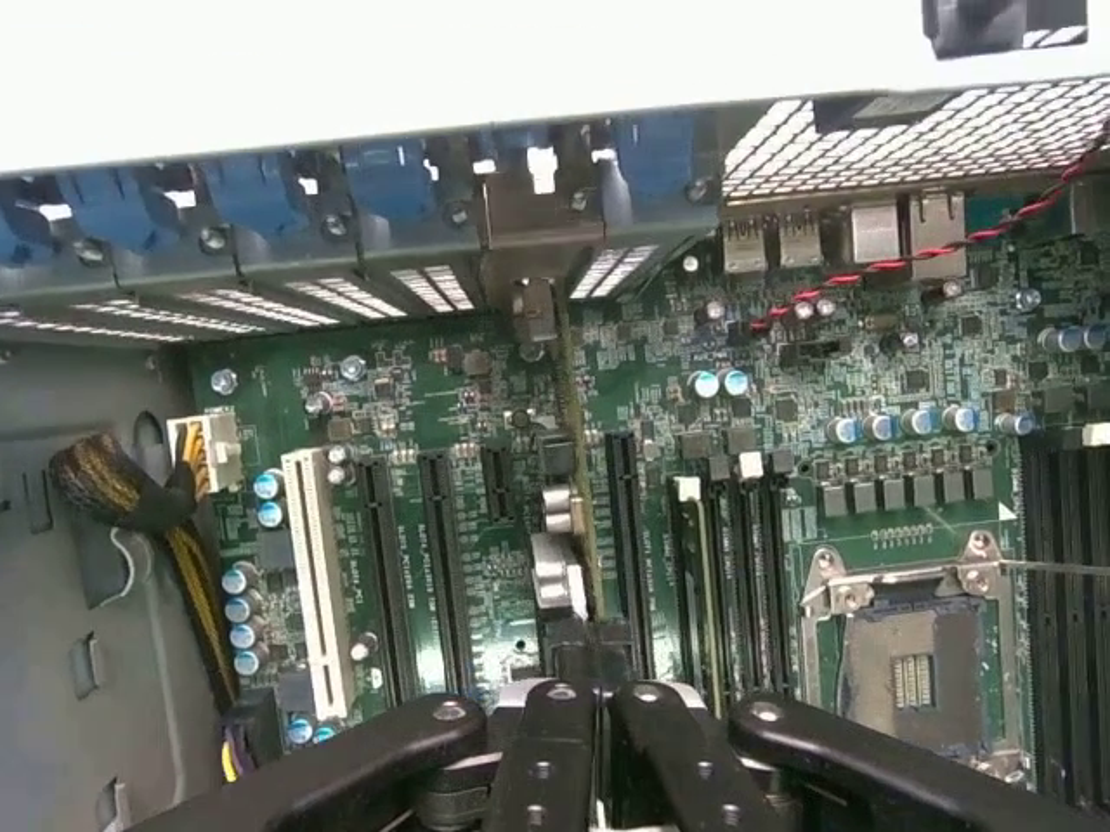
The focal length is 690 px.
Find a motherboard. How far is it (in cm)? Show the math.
Position in the image: (784, 494)
Endpoints: (212, 500), (1025, 500)
Apparent size = 1025 − 212 = 813 px
True size ≈ 27.9 cm
Distance from the camera = focal length × true size / apparent size = 690 × 27.9 / 813 = 23.7 cm
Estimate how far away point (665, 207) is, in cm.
11.6
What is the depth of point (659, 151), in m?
0.103
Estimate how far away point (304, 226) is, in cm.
11.0
